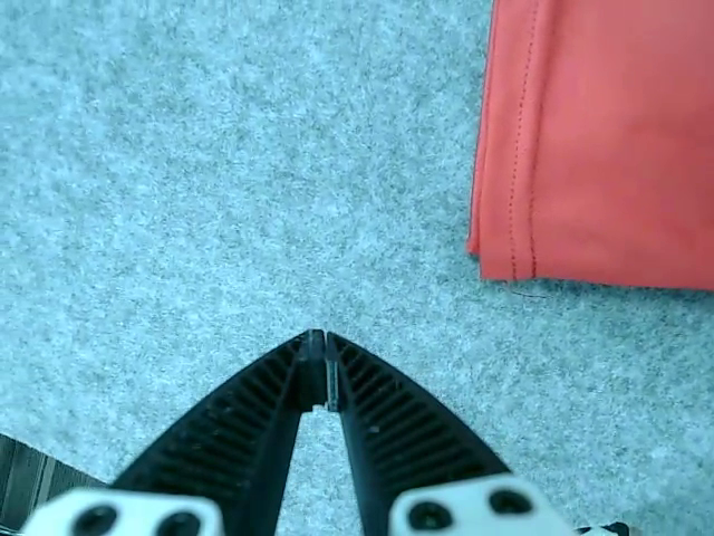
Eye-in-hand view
point-to-point distance point (155,322)–point (411,487) (cm): 17
camera proximity point (155,322) vs point (399,214): point (399,214)
point (560,357) camera range (cm): 19
point (238,411) depth (cm): 10
measured depth of point (395,268) (cm): 20
camera-to-point (619,121) distance (cm): 17
